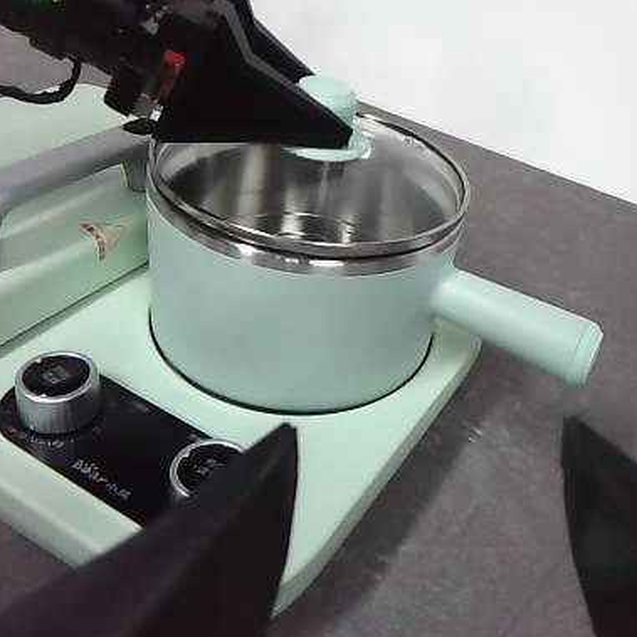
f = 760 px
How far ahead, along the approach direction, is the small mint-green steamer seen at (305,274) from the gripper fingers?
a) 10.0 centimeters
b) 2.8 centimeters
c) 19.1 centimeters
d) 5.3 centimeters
c
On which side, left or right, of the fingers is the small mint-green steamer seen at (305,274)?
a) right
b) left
b
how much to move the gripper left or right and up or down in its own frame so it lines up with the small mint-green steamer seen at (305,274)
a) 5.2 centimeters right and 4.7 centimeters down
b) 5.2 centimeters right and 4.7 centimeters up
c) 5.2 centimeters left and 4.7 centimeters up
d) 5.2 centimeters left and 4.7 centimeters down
d
